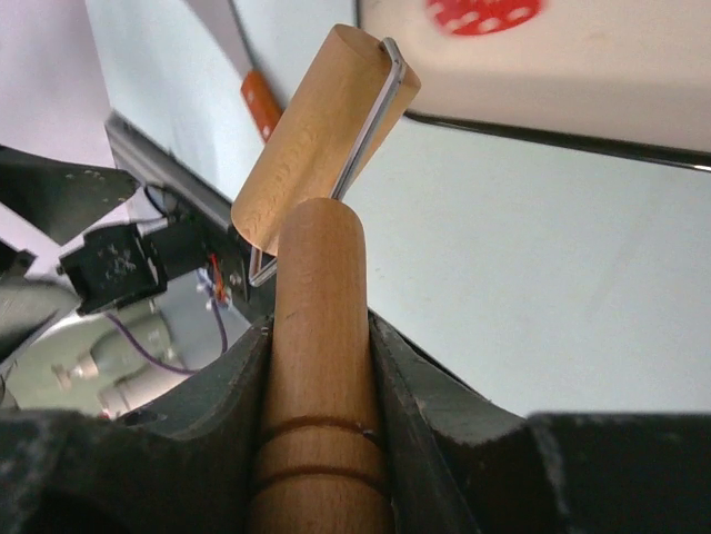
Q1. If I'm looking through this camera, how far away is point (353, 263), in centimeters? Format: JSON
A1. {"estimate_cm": 13.9}

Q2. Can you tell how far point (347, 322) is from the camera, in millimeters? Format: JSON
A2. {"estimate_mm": 119}

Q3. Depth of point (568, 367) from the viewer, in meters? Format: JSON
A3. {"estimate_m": 0.254}

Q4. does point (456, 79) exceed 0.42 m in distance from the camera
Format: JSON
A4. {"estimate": false}

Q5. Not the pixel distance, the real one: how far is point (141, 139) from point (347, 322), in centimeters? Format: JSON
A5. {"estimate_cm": 60.9}

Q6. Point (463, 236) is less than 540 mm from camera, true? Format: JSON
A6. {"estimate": true}

